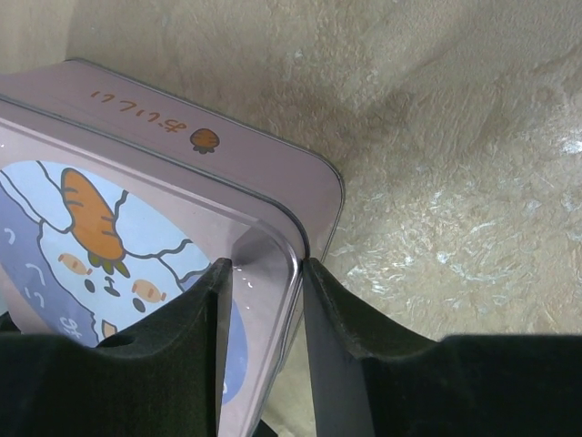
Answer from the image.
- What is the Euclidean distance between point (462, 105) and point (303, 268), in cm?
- 8.4cm
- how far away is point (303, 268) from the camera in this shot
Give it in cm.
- 13.8cm
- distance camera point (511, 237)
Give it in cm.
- 16.4cm
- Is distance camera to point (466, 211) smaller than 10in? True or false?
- True
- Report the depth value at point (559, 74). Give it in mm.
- 133mm
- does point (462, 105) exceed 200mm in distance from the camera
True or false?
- False
